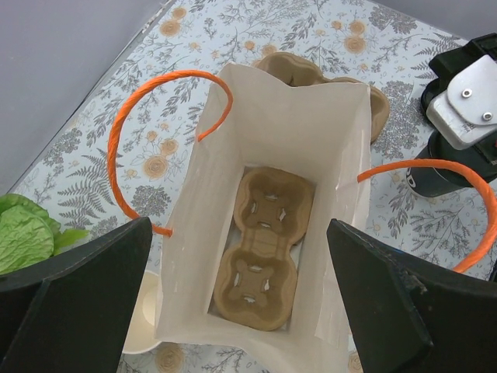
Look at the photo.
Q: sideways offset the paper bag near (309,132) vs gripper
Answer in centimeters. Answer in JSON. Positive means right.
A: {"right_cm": 6.8}
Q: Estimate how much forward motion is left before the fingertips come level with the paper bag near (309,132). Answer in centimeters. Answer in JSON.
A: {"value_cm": 15.8}
